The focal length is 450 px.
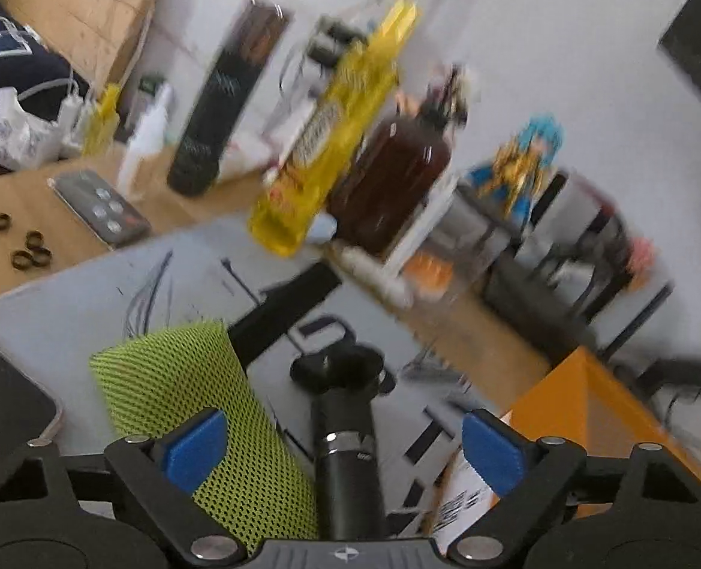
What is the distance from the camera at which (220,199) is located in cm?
36.6

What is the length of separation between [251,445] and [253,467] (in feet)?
0.037

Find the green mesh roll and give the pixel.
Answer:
[250,466]

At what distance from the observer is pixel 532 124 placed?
0.351 m

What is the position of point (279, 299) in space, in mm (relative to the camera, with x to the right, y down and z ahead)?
(-49, 10, 304)

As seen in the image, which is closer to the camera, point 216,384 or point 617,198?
point 216,384

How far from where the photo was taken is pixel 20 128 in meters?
0.542

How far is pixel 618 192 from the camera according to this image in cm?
52.5

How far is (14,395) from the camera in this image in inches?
5.68

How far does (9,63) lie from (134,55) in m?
0.274

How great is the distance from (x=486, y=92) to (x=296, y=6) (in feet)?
1.132

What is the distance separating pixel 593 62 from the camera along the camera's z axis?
0.483 meters

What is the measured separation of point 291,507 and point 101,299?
0.151 m

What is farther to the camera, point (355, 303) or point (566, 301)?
point (566, 301)

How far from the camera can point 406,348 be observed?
0.343m

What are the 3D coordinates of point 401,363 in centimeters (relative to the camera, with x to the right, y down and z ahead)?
(3.8, 5.8, 32.5)

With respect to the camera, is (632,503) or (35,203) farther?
(35,203)

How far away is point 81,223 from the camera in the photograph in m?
0.257

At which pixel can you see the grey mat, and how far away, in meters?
(98, 297), 0.221 meters
